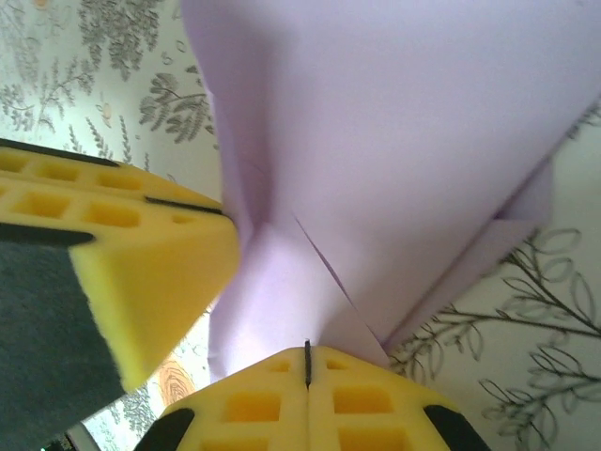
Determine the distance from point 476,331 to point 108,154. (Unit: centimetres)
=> Looks like 18 cm.
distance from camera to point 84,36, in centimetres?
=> That's 18 cm.
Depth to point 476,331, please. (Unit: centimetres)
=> The camera is 7 cm from point 476,331.
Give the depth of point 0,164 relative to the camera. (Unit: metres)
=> It's about 0.08 m away.
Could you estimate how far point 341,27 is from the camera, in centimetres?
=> 8 cm from the camera.
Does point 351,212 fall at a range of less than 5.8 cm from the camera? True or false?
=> False
